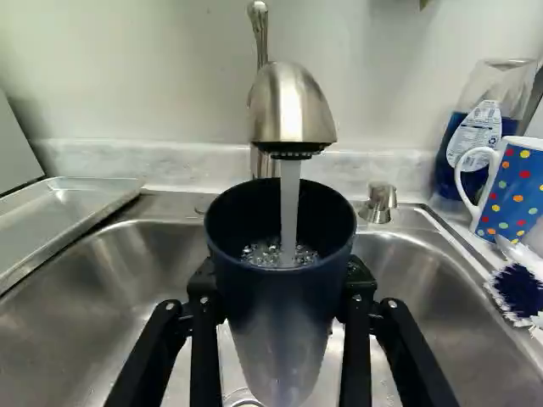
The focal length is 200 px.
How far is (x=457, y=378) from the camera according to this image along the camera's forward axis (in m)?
0.233

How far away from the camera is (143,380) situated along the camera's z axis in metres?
0.084

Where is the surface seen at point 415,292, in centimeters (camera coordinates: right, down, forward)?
(21.0, 12.6, 31.1)

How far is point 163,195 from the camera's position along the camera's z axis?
16.47 inches

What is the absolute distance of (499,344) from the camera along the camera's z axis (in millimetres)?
195

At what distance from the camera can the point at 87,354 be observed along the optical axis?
0.860ft

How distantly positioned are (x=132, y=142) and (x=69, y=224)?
0.192m

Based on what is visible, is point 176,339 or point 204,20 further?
point 204,20

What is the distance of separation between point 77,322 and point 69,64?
45.7cm

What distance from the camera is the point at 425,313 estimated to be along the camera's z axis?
29.9cm

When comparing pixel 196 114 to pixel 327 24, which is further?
pixel 196 114

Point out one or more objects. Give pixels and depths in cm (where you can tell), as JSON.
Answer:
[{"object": "soap bottle", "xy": [476, 132], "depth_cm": 30.3}, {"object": "shallow metal tray", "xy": [72, 208], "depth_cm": 36.8}, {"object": "brush", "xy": [519, 290]}, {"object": "faucet", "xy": [291, 106]}, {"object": "polka-dot mug", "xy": [511, 190], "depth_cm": 25.9}, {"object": "steel sink", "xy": [102, 270], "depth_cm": 31.6}]

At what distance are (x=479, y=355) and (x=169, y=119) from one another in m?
0.590

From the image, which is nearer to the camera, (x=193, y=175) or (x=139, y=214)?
(x=139, y=214)

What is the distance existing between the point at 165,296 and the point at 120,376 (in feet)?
1.181

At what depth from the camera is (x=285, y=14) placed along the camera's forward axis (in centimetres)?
31.1

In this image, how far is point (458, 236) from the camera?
31.2cm

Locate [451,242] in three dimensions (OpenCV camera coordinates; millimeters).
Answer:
(259, 46, 302)
